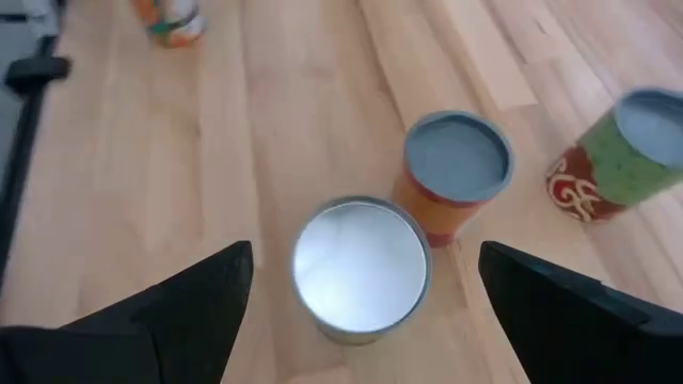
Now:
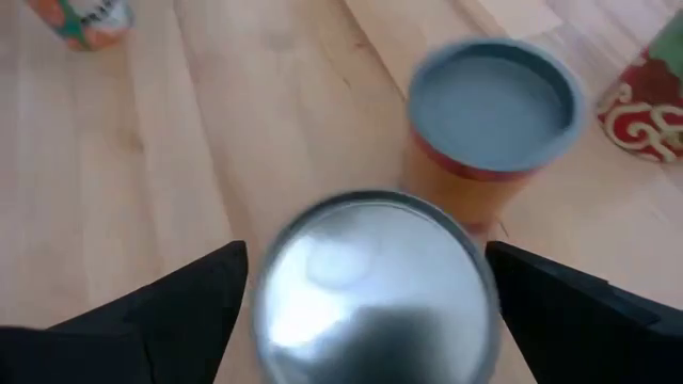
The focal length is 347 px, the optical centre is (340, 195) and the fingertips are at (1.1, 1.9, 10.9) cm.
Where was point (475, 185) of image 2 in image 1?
[439, 207]
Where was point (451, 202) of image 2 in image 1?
[424, 216]
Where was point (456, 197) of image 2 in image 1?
[426, 214]
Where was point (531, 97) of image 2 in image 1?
[485, 155]
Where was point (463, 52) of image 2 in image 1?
[444, 119]
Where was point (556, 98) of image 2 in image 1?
[499, 158]
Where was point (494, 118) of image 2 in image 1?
[458, 165]
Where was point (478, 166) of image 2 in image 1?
[442, 195]
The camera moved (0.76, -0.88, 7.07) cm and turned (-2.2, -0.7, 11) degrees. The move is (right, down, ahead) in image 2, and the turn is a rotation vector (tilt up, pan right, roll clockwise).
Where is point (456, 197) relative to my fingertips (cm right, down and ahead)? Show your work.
In image 1: (426, 214)
Lens distortion: small
Without the rotation = (426, 214) rotated by (2.2, 0.7, -11) degrees = (431, 184)
Shift in x = 431 - 456 = -25 px
Pixels from centre = 431 - 340 = 91 px
Depth = (focal length * move right - pixels from centre * move ahead) / shift = (347 * 0.76 - 91 * 7.07) / (-25) = (263.72 - 643.37) / (-25) = -379.65 / (-25) = 15.2 cm
Right of the camera = (x - centre x) * depth / focal length = (456 - 340) * 15.2 / 347 = 5.1 cm
Down from the camera = (y - centre y) * depth / focal length = (197 - 195) * 15.2 / 347 = 0.1 cm
Offset = (right, down, depth) - fingertips = (5.1, 0.1, 15.2) - (1.1, 1.9, 10.9) = (4.0, -1.8, 4.3) cm
Between the fingers? no
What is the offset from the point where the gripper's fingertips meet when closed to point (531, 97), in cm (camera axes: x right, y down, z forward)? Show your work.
In image 1: (485, 155)
Lens distortion: small
Without the rotation = (485, 155) rotated by (2.2, 0.7, -11) degrees = (479, 114)
Shift in x = 479 - 531 = -52 px
Pixels from centre = 479 - 340 = 139 px
Depth = (focal length * move right - pixels from centre * move ahead) / shift = (347 * 0.76 - 139 * 7.07) / (-52) = (263.72 - 982.73) / (-52) = -719.01 / (-52) = 13.8 cm
Right of the camera = (x - centre x) * depth / focal length = (531 - 340) * 13.8 / 347 = 7.6 cm
Down from the camera = (y - centre y) * depth / focal length = (97 - 195) * 13.8 / 347 = -3.9 cm
Offset = (right, down, depth) - fingertips = (7.6, -3.9, 13.8) - (1.1, 1.9, 10.9) = (6.5, -5.8, 2.9) cm
Between the fingers? no
